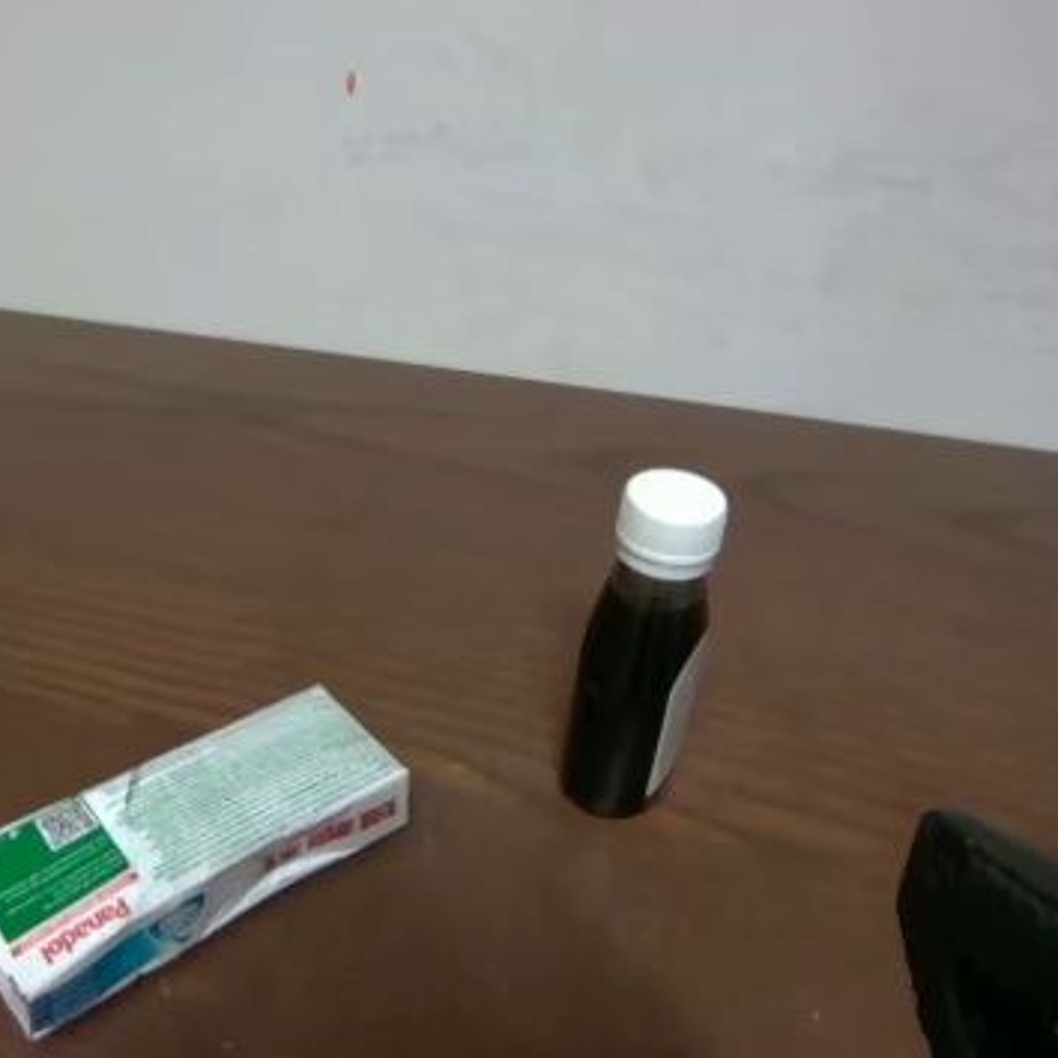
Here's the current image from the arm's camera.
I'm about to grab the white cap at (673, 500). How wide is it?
29mm

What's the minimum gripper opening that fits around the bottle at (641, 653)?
35mm

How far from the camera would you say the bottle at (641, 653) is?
287mm

